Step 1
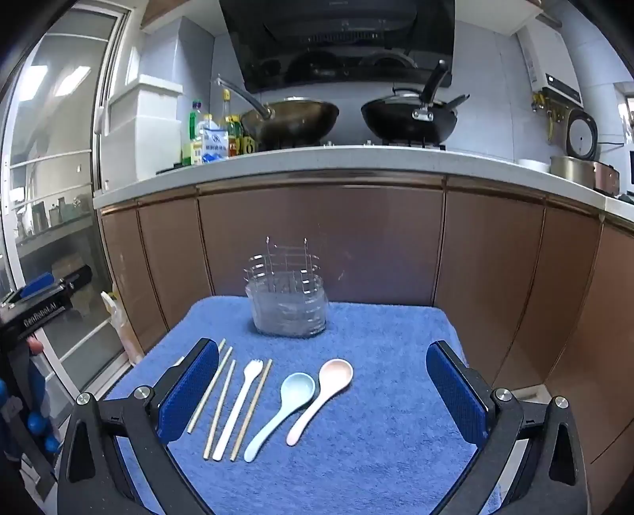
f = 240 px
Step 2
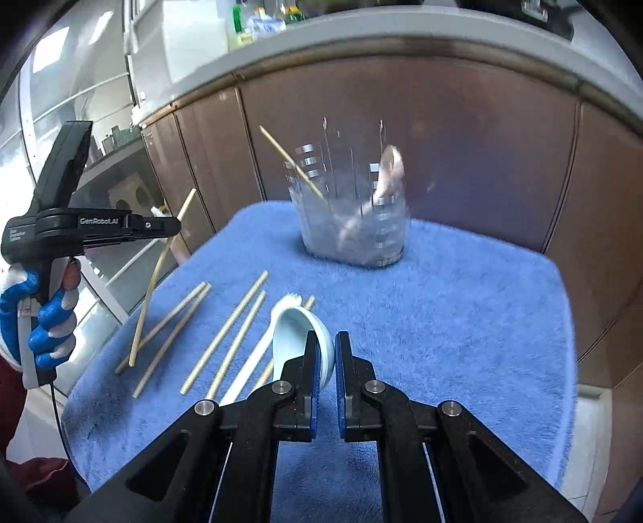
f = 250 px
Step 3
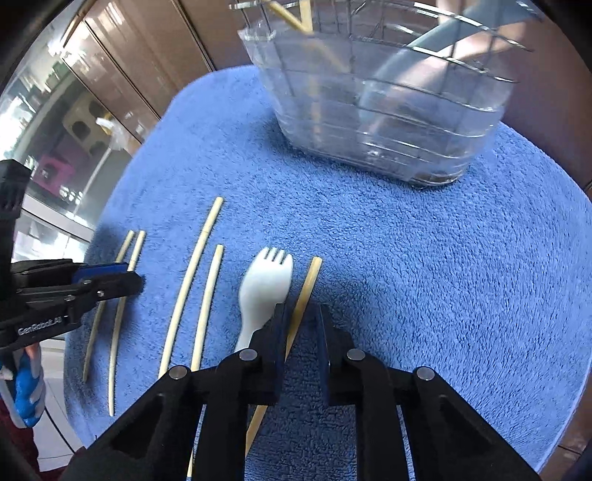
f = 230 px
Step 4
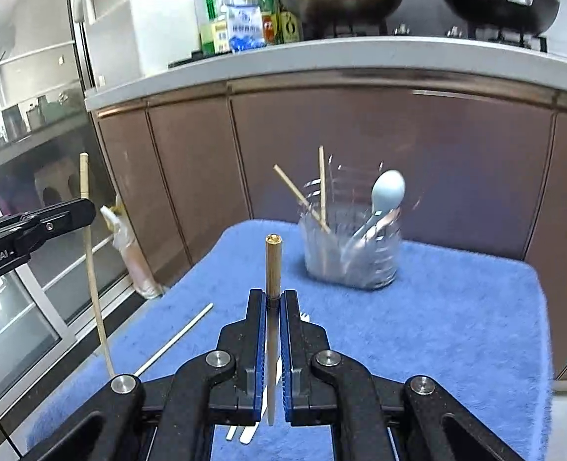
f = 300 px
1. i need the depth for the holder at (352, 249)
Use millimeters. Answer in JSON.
{"result_mm": 400}
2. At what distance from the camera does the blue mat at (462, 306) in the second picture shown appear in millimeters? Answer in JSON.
{"result_mm": 245}
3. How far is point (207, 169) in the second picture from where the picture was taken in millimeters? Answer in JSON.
{"result_mm": 535}
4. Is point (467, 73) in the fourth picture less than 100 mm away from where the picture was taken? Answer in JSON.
{"result": false}
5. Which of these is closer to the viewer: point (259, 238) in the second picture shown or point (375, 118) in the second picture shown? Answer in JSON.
{"result": "point (375, 118) in the second picture shown"}
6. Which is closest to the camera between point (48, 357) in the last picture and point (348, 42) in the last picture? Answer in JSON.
{"result": "point (348, 42) in the last picture"}
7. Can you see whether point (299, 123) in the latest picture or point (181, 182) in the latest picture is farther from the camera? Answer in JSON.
{"result": "point (181, 182) in the latest picture"}
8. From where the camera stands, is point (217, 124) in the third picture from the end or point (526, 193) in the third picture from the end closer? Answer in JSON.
{"result": "point (526, 193) in the third picture from the end"}
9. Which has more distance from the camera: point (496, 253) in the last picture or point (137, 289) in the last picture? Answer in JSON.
{"result": "point (137, 289) in the last picture"}
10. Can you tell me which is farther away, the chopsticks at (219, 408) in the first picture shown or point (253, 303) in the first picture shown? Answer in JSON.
{"result": "point (253, 303) in the first picture shown"}
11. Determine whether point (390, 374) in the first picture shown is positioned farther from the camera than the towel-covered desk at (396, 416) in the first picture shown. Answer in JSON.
{"result": true}
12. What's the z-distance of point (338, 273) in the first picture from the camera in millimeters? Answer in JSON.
{"result_mm": 531}
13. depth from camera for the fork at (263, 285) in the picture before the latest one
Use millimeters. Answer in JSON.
{"result_mm": 128}
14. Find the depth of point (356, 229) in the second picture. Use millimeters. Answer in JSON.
{"result_mm": 275}
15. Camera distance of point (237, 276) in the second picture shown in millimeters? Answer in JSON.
{"result_mm": 332}
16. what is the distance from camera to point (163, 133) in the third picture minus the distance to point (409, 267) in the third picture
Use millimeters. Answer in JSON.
{"result_mm": 79}
